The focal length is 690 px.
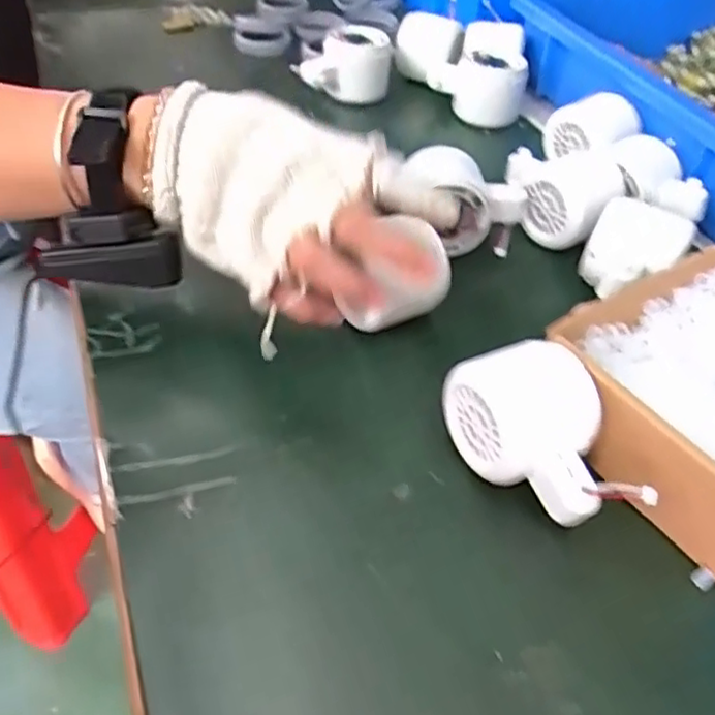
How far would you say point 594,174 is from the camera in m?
0.462

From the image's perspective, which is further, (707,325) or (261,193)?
(707,325)

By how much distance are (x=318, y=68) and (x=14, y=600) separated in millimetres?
811

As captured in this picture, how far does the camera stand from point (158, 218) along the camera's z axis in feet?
1.249

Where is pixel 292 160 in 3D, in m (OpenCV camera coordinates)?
(-0.031, -0.095, 0.334)

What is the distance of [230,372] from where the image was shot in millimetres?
392

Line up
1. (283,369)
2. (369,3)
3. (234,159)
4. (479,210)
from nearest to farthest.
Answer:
1. (234,159)
2. (283,369)
3. (479,210)
4. (369,3)

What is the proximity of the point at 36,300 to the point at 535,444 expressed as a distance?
0.508 meters

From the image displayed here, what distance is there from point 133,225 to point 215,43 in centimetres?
46.7

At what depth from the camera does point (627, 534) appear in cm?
31.8

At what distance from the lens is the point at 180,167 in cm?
36.0

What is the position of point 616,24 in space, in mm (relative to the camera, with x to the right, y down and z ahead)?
(287, -369, 763)

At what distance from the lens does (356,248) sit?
34.0 cm

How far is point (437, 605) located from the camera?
294 millimetres

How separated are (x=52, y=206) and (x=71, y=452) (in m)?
0.468

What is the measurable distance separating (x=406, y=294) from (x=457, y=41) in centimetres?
37.9

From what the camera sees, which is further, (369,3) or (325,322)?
(369,3)

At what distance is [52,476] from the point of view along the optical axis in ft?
3.384

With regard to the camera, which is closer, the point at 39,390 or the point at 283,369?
the point at 283,369

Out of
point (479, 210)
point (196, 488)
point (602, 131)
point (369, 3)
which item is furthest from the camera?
point (369, 3)

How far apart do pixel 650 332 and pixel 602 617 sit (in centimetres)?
16.3

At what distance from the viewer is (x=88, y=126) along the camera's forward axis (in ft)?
1.182

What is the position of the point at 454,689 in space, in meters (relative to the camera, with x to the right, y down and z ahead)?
(0.037, 0.128, 0.264)
